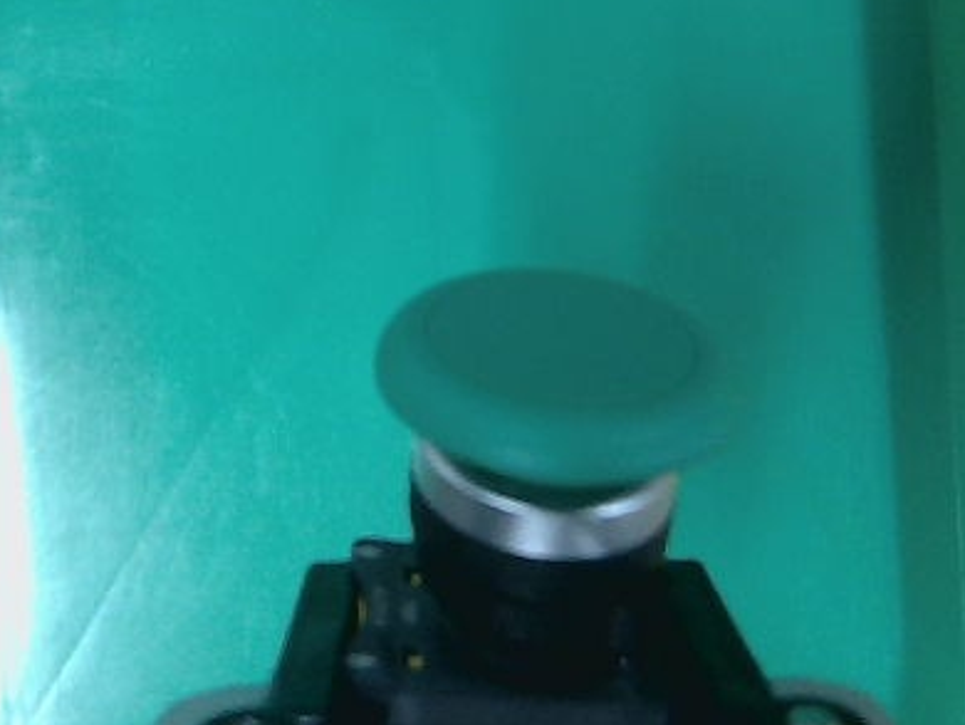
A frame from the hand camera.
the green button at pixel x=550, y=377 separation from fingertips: 48 mm.
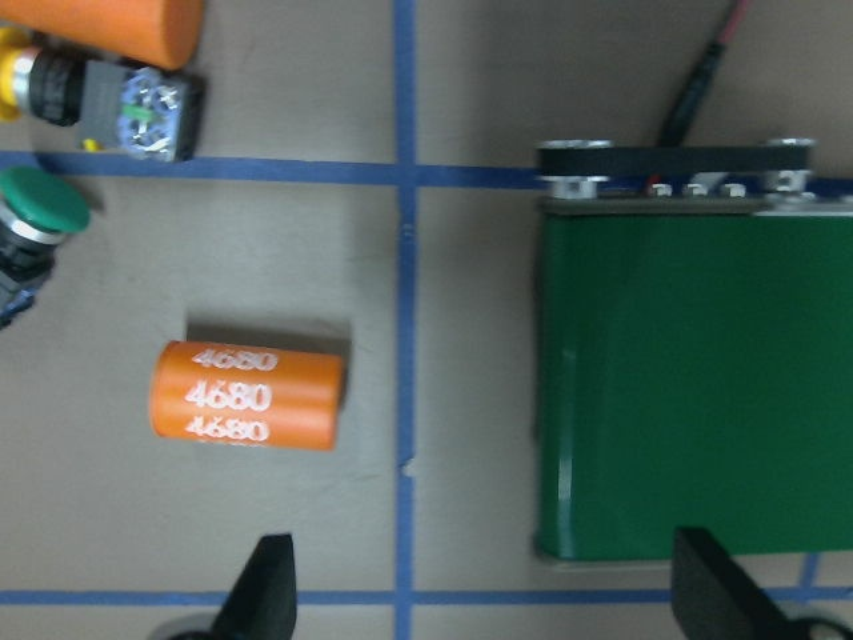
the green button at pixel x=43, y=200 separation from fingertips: 231 mm.
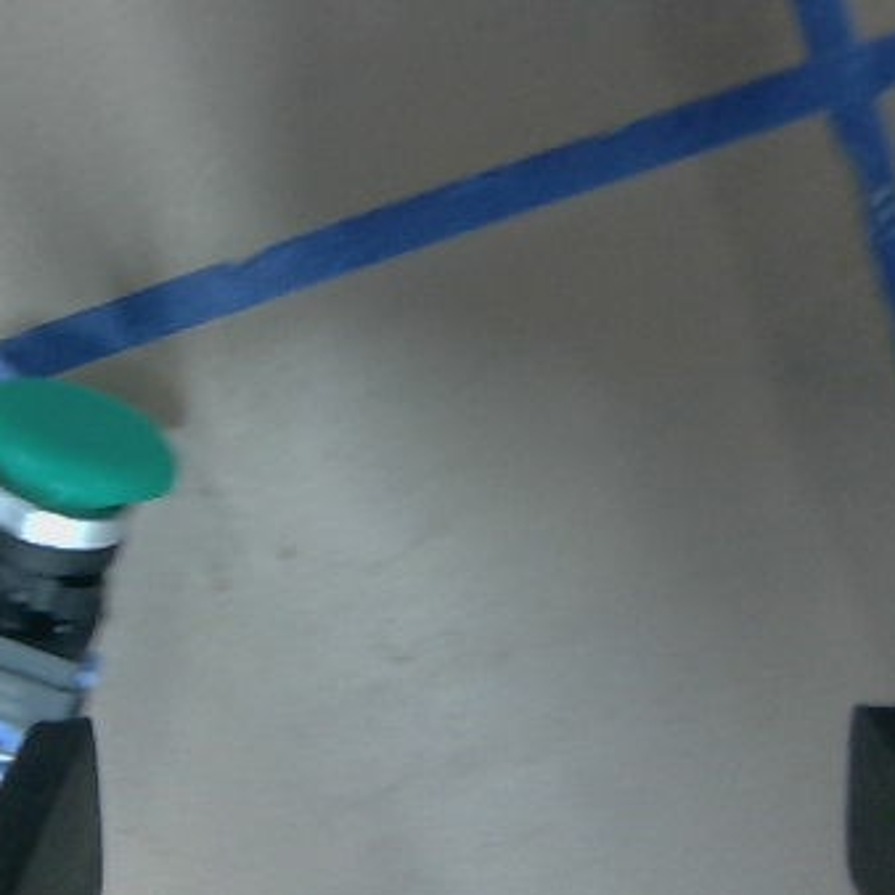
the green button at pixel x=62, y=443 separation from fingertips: 88 mm.
